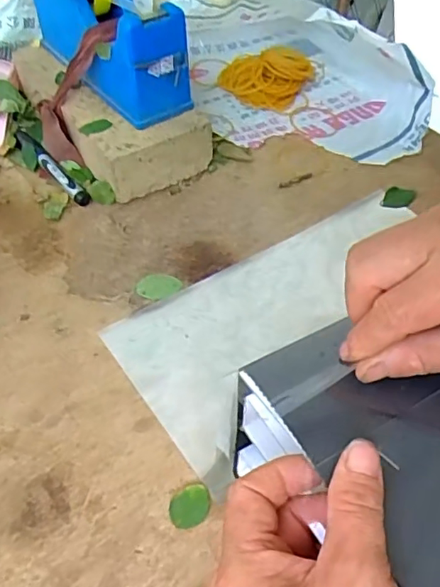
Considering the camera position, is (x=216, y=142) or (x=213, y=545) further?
(x=216, y=142)

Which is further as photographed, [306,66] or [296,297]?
[306,66]

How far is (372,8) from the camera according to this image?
75.63 inches

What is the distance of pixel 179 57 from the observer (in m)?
0.51

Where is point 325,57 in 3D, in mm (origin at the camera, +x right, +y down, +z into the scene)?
(139, -308, 717)

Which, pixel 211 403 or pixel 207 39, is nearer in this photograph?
pixel 211 403

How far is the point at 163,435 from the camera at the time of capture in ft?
1.26

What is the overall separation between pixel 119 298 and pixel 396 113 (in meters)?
0.38

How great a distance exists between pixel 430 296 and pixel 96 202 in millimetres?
397

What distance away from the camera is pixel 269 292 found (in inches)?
18.85

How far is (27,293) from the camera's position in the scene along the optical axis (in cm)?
46.5

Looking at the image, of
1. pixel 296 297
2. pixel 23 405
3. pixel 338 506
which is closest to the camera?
pixel 338 506

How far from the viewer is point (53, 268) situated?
1.595 feet

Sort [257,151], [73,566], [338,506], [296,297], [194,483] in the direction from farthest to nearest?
[257,151] > [296,297] > [194,483] > [73,566] > [338,506]

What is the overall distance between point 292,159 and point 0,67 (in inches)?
13.53

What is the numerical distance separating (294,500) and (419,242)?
123 millimetres

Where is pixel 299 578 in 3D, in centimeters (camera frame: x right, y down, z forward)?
(2.9, 10.2, 19.0)

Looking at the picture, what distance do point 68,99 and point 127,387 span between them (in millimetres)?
314

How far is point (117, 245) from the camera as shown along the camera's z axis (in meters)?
0.51

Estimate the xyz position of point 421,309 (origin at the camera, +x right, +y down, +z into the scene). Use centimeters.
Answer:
(8.2, 0.6, 21.8)

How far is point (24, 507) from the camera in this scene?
1.142 feet

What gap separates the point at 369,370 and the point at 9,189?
1.423 feet

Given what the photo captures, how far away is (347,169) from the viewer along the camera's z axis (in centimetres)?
58.1
